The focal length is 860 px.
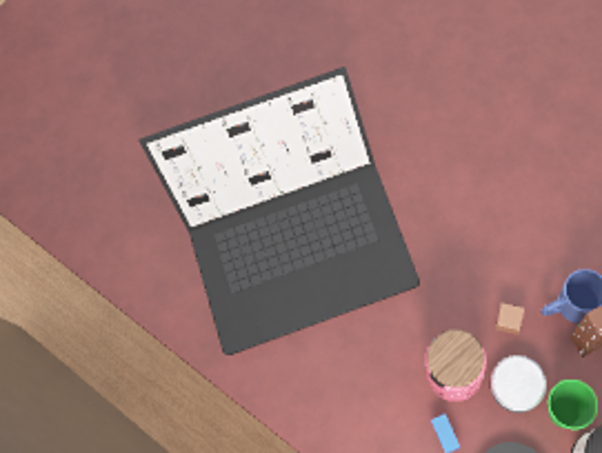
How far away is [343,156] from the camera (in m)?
1.464

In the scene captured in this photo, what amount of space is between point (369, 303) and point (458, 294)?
0.148 m

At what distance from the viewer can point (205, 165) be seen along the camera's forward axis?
1419mm

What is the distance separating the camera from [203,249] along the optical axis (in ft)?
4.900

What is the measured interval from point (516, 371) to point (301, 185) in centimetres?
47.8

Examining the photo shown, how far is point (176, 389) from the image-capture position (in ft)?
7.898

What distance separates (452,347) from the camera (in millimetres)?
1231

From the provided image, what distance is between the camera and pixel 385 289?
4.655 ft

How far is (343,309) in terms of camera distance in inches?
55.91

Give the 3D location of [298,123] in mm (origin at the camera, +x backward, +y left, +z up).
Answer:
(-1399, 4, 169)

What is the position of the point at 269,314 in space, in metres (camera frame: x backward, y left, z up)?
(-1.438, 0.051, -0.146)

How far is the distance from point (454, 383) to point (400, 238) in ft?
1.010

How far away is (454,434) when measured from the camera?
51.41 inches

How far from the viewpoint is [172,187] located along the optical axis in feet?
4.712

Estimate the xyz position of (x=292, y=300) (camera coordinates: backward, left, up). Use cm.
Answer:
(-143.9, 1.4, -12.4)
